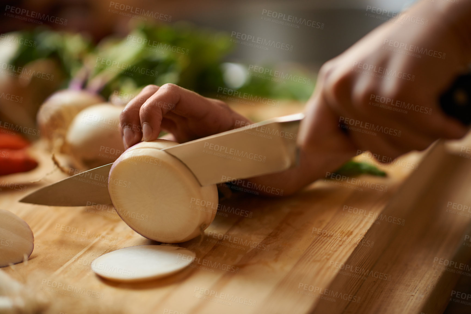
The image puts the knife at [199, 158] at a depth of 33 centimeters.
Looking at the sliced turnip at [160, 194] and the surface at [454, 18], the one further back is the sliced turnip at [160, 194].
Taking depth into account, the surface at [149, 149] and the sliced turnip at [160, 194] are 3 centimeters apart.
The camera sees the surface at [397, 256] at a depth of 38 centimeters.
